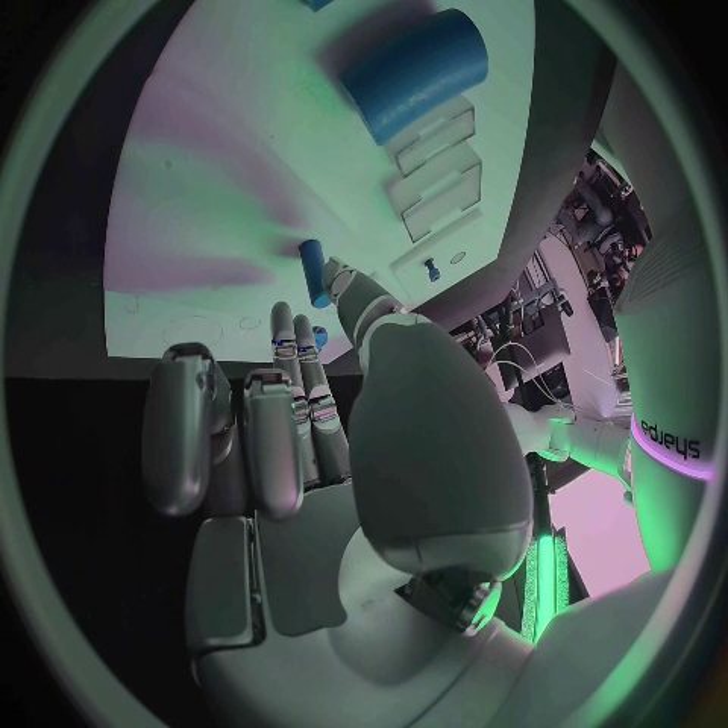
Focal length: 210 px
Query: Work out how far pixel column 194, row 269 is from the camera's viewpoint.
Result: 11.2 centimetres
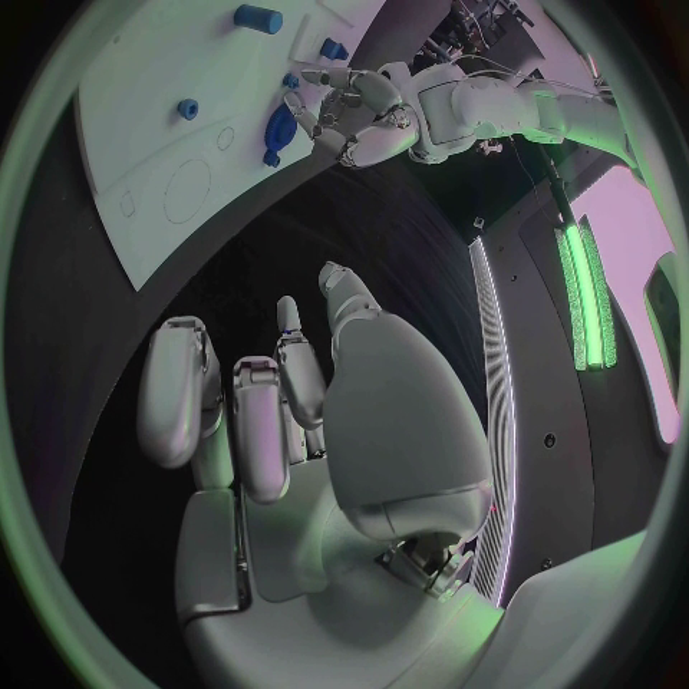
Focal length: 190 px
Query: Work out how far pixel column 191, row 224 is from the camera's viewpoint.
Result: 18.2 centimetres
